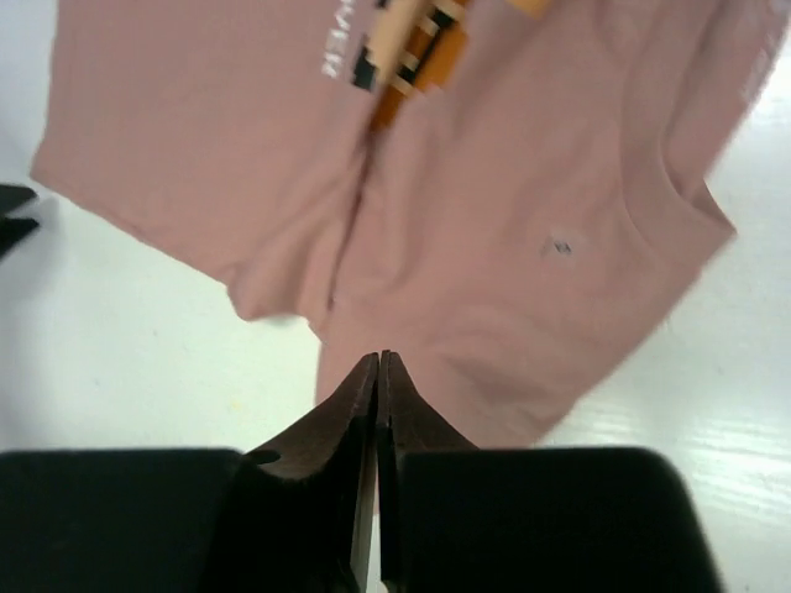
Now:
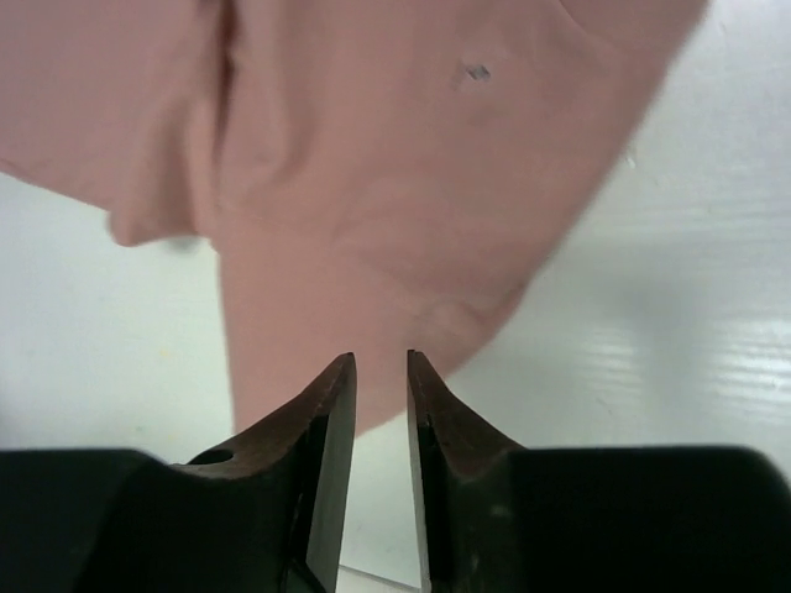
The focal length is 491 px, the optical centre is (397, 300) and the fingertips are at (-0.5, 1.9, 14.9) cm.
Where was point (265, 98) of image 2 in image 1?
[387, 228]
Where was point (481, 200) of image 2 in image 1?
[550, 337]
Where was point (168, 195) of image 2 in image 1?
[290, 286]
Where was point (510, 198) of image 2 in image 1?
[573, 339]
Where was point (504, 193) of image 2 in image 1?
[569, 335]
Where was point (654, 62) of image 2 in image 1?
[690, 272]
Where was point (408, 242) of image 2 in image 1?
[488, 357]
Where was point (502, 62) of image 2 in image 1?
[581, 245]
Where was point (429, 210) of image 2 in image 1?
[508, 337]
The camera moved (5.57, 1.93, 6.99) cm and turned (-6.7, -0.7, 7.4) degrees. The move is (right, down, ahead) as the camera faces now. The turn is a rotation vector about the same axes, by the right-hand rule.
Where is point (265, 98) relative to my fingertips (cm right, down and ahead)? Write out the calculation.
In image 1: (387, 228)
Lens distortion: small
Corrected for the turn = (387, 228) rotated by (6.7, 0.7, -7.4) degrees = (380, 170)
Shift in x = 380 - 265 = 115 px
Pixels from centre = 380 - 397 = -17 px
Depth = (focal length * move right - pixels from centre * move ahead) / shift = (491 * 5.57 - (-17) * 6.99) / 115 = (2734.87 - (-118.83)) / 115 = 2853.7 / 115 = 24.8 cm
Right of the camera ~ -6.8 cm
Down from the camera ~ -10.3 cm
From the fingertips = (right, down, depth) - fingertips = (-6.8, -10.3, 24.8) - (-0.5, 1.9, 14.9) = (-6.3, -12.2, 9.9) cm
Is that point where the fingertips would close? no
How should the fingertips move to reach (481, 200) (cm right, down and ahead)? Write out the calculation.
In image 1: (550, 337)
Lens distortion: small
Corrected for the turn = (550, 337) rotated by (6.7, 0.7, -7.4) degrees = (556, 259)
Shift in x = 556 - 481 = 75 px
Pixels from centre = 556 - 397 = 159 px
Depth = (focal length * move right - pixels from centre * move ahead) / shift = (491 * 5.57 - 159 * 6.99) / 75 = (2734.87 - 1111.41) / 75 = 1623.46 / 75 = 21.6 cm
Right of the camera = (x - centre x) * depth / focal length = (481 - 397) * 21.6 / 491 = 3.7 cm
Down from the camera = (y - centre y) * depth / focal length = (200 - 300) * 21.6 / 491 = -4.4 cm
From the fingertips = (right, down, depth) - fingertips = (3.7, -4.4, 21.6) - (-0.5, 1.9, 14.9) = (4.2, -6.3, 6.7) cm
Is that point where the fingertips would close? no
